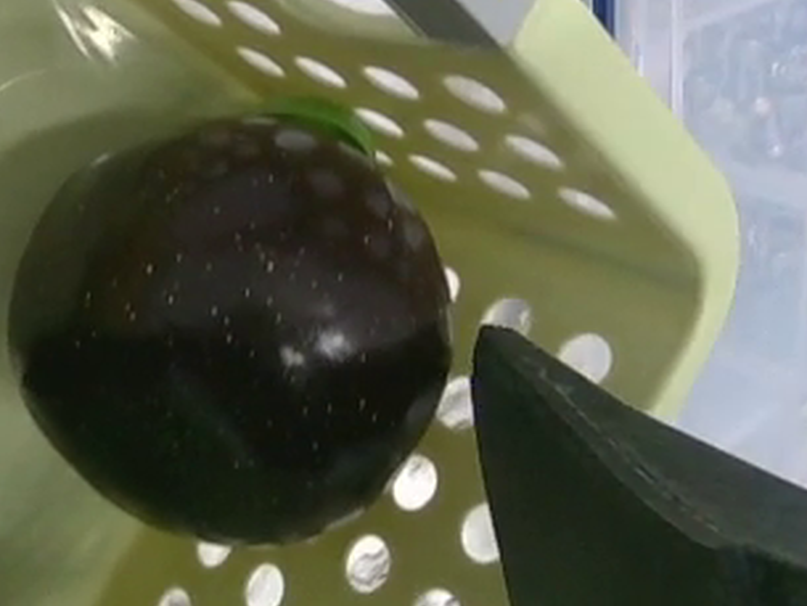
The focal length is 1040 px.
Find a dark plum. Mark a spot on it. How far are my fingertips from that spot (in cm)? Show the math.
Where the fingertips would meet: pixel (213, 357), depth ≈ 14.9 cm
Dark plum: pixel (228, 326), depth ≈ 13.4 cm
Ahead = object depth - fingertip depth = 13.4 - 14.9 = -1.5 cm
Right of the fingertips ≈ 0.3 cm
Down from the fingertips ≈ -0.6 cm
Total distance = √(ahead² + right² + down²) = √((-1.5)² + 0.3² + (-0.6)²) = 1.6 cm
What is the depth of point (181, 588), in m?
0.190
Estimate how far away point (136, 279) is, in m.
0.137
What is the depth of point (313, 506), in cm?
14.4
